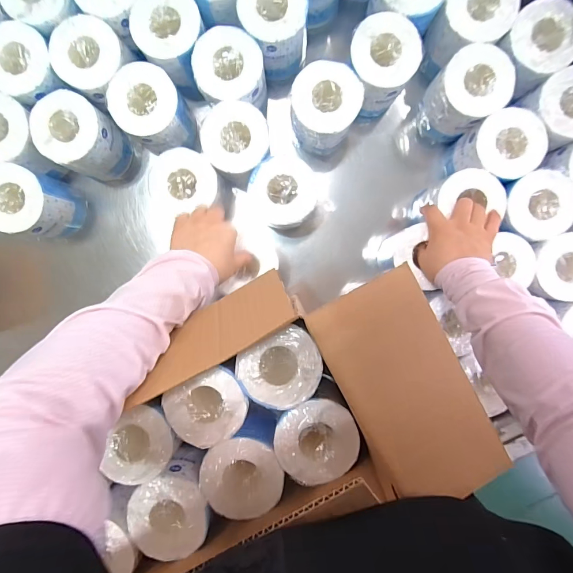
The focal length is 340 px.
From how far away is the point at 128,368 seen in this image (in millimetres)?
284

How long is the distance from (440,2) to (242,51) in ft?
0.914

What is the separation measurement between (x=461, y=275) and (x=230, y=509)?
0.399 meters

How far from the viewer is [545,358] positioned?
1.088 feet

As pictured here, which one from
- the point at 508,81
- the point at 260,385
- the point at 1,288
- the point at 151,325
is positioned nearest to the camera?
the point at 151,325

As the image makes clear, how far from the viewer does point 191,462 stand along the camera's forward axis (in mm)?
440

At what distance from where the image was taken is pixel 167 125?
1.597 ft

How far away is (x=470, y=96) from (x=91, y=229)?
2.137ft

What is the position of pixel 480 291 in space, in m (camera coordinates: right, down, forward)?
(0.227, 0.006, 0.397)

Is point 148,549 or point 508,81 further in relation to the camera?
point 508,81

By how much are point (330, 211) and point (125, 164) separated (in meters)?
0.361

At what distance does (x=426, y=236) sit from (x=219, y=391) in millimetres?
353

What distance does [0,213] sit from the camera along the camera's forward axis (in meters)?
0.495

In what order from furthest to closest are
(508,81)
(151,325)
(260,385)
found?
(508,81)
(260,385)
(151,325)

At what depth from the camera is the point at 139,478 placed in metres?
0.404

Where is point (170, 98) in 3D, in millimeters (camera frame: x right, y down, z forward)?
(-164, -266, 481)

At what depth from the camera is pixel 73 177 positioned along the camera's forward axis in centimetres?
60.2

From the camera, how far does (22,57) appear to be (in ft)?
1.580

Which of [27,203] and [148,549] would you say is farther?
[27,203]

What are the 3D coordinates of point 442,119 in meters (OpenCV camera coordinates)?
(0.235, -0.252, 0.514)

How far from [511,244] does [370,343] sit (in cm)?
34.7

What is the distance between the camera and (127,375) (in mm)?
283

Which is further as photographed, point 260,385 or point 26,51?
point 26,51
